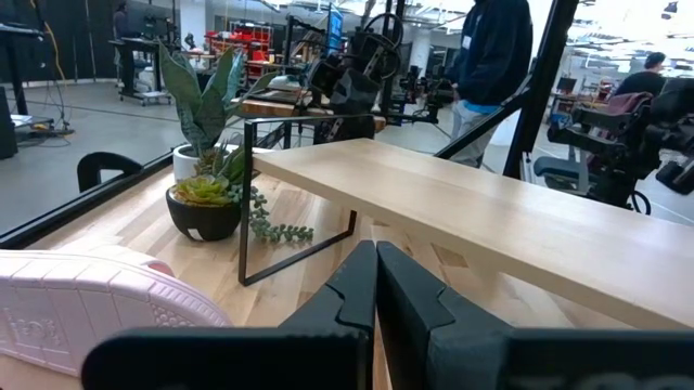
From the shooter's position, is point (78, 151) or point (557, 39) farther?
point (78, 151)

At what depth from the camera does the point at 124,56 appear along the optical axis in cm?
386.3

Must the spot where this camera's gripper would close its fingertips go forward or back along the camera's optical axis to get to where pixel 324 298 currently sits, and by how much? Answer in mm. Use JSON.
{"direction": "back", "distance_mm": 41}

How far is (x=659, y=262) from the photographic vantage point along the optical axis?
24.2 centimetres

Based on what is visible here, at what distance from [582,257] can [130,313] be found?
0.30 meters

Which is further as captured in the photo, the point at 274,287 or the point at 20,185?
the point at 20,185

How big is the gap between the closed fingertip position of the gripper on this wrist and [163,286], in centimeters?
18.7

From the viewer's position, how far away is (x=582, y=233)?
0.883ft

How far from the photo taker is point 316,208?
24.45 inches

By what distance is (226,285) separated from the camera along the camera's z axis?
15.51 inches

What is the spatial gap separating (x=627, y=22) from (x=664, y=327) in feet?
13.96

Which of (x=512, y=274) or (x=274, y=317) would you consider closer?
(x=512, y=274)

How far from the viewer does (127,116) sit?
4.04 meters

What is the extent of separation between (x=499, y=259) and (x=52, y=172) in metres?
3.41

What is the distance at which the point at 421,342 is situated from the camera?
2.50 inches

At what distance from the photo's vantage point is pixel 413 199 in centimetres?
28.9

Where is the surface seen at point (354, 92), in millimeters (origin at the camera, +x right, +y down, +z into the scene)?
(7, -161, 534)

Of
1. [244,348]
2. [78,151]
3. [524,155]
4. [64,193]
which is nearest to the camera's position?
[244,348]

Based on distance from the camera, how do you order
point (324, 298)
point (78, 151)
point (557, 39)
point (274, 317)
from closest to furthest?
point (324, 298) < point (274, 317) < point (557, 39) < point (78, 151)

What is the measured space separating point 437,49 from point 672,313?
3557mm

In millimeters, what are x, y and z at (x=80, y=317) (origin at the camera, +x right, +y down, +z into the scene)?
(-185, 83, 239)

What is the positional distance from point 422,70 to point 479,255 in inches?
138.95

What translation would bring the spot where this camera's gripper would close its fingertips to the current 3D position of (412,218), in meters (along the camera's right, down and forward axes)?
(0.035, -0.005, 0.142)

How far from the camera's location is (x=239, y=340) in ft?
0.11

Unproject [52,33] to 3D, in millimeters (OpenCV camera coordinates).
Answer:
(-2898, -1612, 3390)

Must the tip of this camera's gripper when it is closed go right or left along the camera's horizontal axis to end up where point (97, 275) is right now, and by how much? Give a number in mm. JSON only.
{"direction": "left", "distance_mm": 177}

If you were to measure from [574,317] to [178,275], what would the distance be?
0.47 meters
